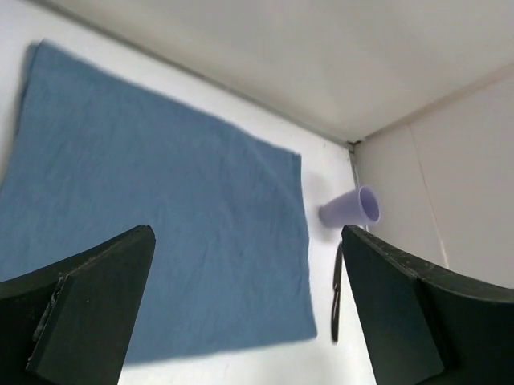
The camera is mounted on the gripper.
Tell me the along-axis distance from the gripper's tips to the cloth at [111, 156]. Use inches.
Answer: Roughly 8.0 inches ahead of the tips.
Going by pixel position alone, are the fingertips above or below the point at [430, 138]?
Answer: The fingertips appear below the point at [430, 138] in the image.
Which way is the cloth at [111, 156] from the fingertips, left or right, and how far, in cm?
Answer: 17.8 centimetres left, roughly.
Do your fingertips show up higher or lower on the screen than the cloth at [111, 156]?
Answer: In the picture, the fingertips appear lower than the cloth at [111, 156].
